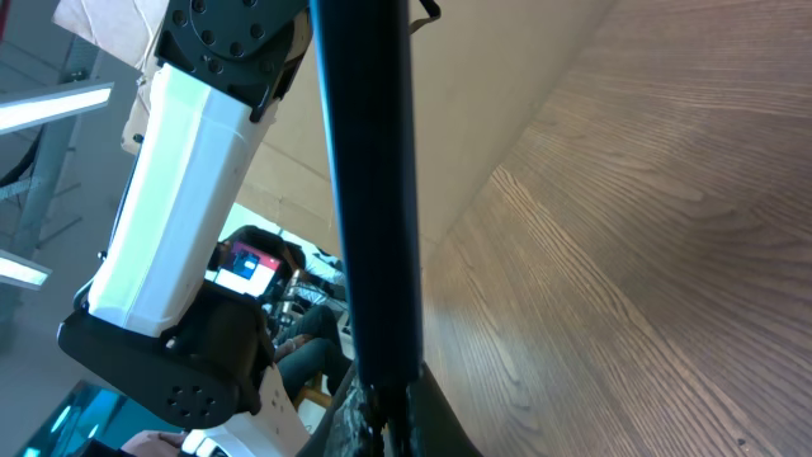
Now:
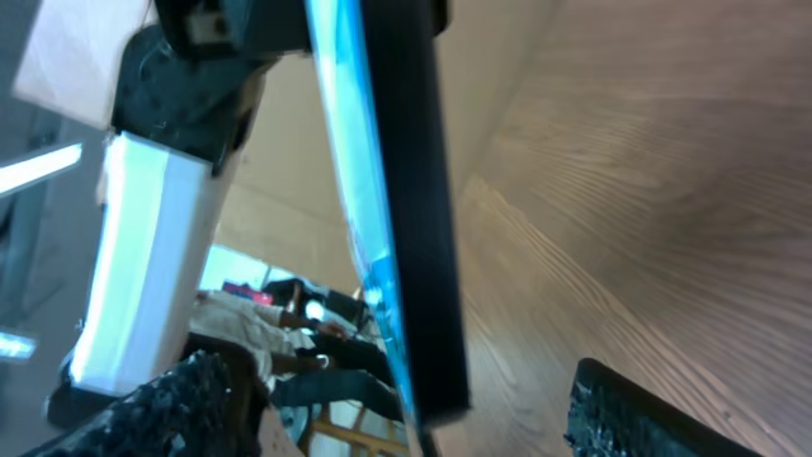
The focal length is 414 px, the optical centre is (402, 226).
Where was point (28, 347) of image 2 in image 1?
[41, 274]
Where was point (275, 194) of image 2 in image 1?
[299, 158]
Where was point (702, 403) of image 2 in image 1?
[714, 426]
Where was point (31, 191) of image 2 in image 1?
[58, 123]
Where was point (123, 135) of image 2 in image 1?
[167, 66]
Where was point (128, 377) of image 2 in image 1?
[141, 314]
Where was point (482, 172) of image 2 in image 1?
[510, 163]
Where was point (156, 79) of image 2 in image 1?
[209, 8]
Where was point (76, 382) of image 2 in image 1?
[91, 310]
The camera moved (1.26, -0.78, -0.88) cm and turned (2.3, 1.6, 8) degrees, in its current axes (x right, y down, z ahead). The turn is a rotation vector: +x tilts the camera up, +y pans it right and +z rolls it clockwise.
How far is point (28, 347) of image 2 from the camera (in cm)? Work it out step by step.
Match in image 1: (41, 274)
Lens distortion: small
Corrected for the turn = (41, 274) rotated by (-2.3, -1.6, -8) degrees = (29, 345)
Shift in y = 345 - 347 = -2 px, too small to triangulate
Depth ≈ 329.9 cm
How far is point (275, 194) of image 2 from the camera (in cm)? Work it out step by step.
Match in image 1: (299, 158)
Lens distortion: small
Corrected for the turn = (299, 158) rotated by (-2.3, -1.6, -8) degrees = (280, 190)
Shift in x = 280 - 275 = 5 px, too small to triangulate
Depth ≈ 86.2 cm
